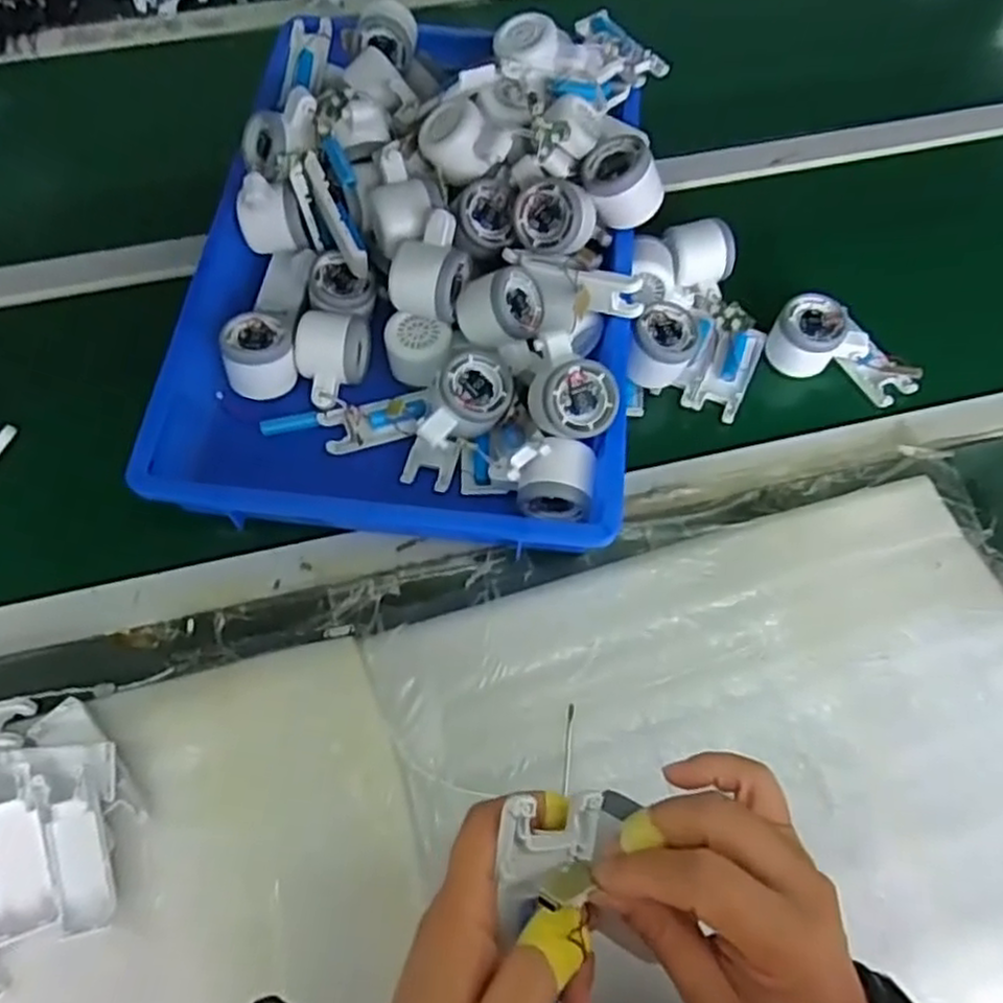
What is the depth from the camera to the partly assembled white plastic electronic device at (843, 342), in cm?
67.0
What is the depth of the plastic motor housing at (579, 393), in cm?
57.3
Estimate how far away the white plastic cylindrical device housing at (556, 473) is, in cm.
58.6
